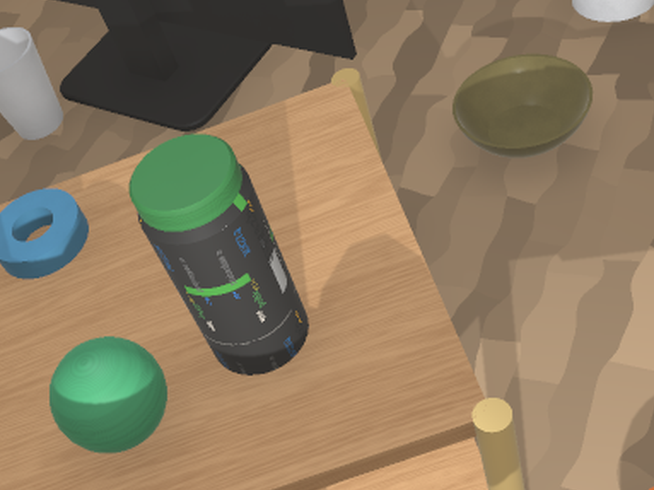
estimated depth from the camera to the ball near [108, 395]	51 centimeters.
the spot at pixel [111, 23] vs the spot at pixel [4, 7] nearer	The spot at pixel [111, 23].
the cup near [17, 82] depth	102 centimeters.
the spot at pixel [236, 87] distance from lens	105 centimeters.
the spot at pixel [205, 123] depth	102 centimeters.
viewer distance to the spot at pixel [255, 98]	103 centimeters.
